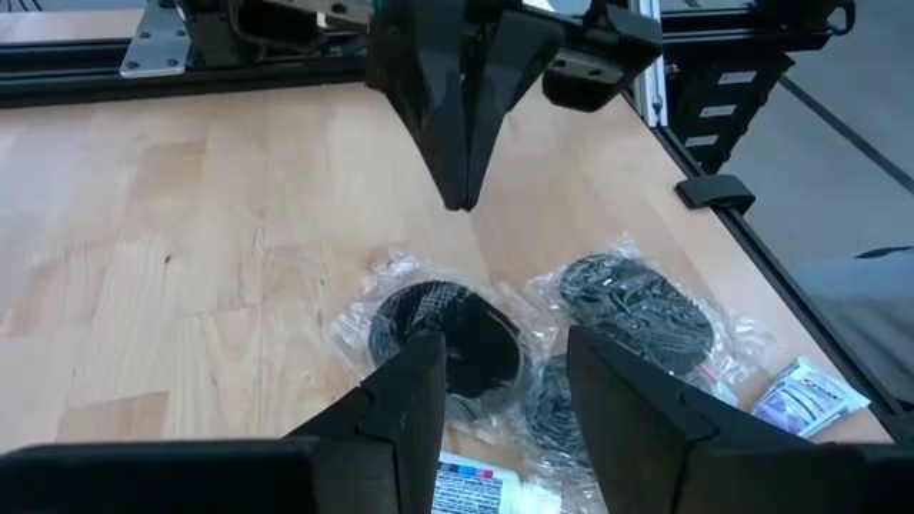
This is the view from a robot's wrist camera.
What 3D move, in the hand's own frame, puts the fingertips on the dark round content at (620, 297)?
Move the gripper 85 mm to the right, 59 mm down and 156 mm forward.
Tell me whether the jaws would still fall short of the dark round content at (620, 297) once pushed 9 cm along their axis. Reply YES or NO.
YES.
